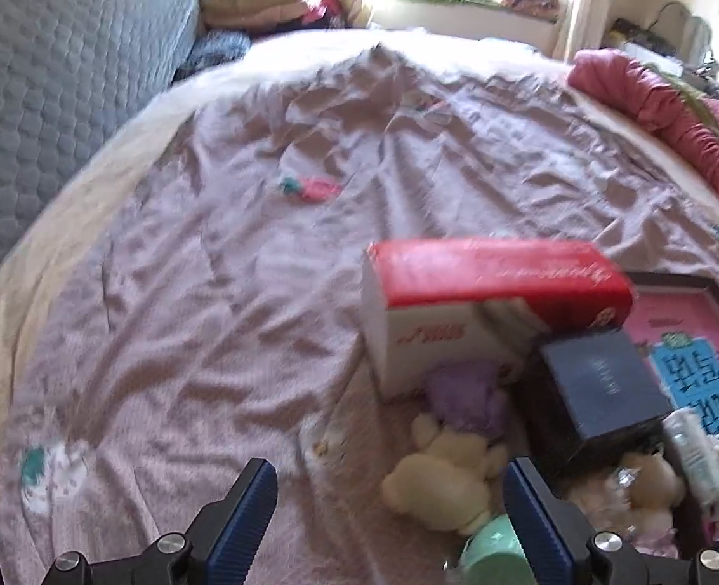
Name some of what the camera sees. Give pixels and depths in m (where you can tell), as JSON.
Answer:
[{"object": "grey quilted headboard", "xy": [16, 127]}, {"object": "dark blue box", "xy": [597, 397], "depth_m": 0.184}, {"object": "cream plush", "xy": [448, 477], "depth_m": 0.180}, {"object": "mauve bedsheet", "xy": [175, 324], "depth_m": 0.282}]

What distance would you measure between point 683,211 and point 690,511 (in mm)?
517

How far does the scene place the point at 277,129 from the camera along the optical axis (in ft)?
1.714

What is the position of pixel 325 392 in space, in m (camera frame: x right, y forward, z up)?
(-0.023, 0.246, -0.064)

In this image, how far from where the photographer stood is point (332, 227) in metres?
0.387

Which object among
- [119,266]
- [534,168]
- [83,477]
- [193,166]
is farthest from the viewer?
[534,168]

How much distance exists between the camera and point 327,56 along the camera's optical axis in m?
0.986

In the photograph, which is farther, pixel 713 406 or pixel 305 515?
pixel 713 406

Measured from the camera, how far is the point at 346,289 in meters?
0.316

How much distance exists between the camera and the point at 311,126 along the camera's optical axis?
507 mm

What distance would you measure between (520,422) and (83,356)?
0.333 meters

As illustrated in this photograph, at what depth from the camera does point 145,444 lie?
21.1 centimetres

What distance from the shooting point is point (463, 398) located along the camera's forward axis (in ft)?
0.691

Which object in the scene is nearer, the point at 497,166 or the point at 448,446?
the point at 448,446

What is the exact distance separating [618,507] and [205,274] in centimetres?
34.9

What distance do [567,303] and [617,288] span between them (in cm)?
4.5

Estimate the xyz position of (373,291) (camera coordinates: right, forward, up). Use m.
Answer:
(0.008, 0.232, 0.001)

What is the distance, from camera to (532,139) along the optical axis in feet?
1.903
